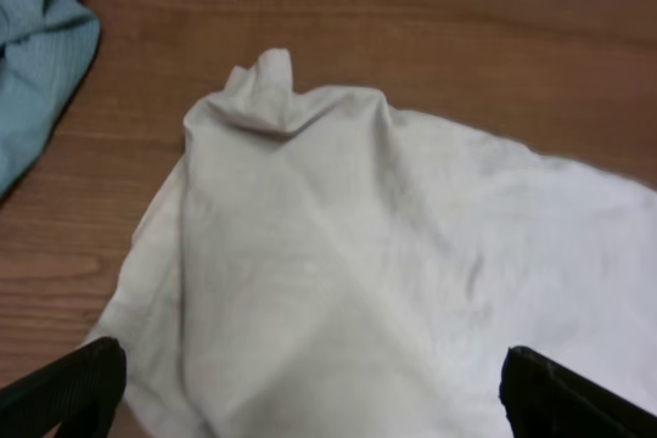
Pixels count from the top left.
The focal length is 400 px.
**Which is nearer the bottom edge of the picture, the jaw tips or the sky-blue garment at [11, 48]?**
the jaw tips

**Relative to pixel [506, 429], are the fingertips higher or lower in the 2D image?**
higher

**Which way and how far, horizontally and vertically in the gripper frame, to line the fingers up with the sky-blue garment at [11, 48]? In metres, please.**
left by 0.213; up by 0.060

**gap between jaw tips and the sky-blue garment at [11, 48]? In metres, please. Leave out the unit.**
0.317

